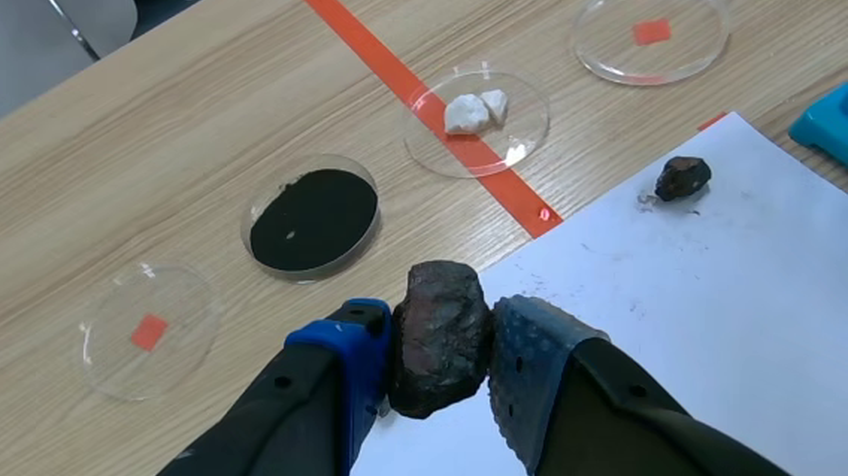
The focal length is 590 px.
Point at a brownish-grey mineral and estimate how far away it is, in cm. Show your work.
Position in the image: (445, 320)
Endpoints: (394, 337), (491, 343)
Span in the image = √((491 − 394)² + (343 − 337)²) = 97 px
Actual span ≈ 2.1 cm
Distance = focal length × actual span ÷ span in the image = 590 × 2.1 ÷ 97 = 12.8 cm
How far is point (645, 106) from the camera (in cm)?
34.7
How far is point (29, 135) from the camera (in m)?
0.48
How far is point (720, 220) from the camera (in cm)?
30.1
